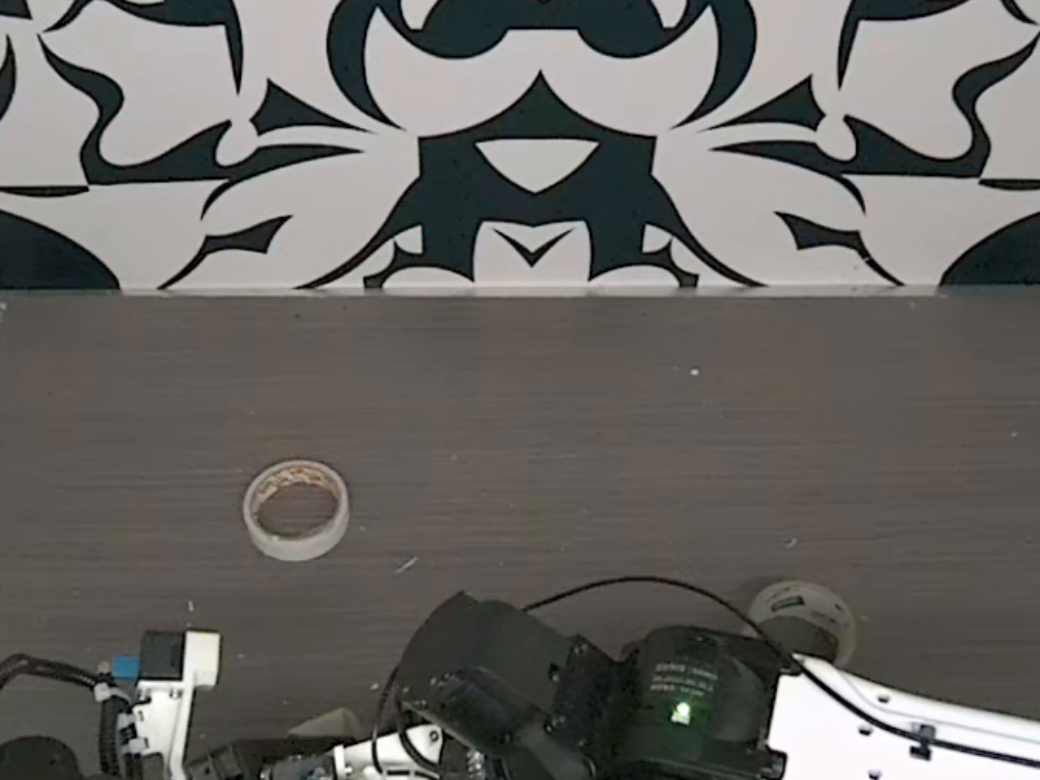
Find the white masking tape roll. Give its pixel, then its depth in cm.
(294, 509), 105.2 cm
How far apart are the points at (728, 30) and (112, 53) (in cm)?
55.1
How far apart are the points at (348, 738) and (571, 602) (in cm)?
19.6
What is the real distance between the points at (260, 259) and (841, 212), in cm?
60.6
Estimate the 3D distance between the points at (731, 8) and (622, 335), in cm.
35.3
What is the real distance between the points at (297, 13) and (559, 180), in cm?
30.0
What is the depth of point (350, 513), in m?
1.04
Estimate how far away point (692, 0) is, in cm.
102.7
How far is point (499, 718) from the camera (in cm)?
52.2
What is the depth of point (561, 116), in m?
1.11
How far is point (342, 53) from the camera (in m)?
1.05
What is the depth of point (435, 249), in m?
1.23
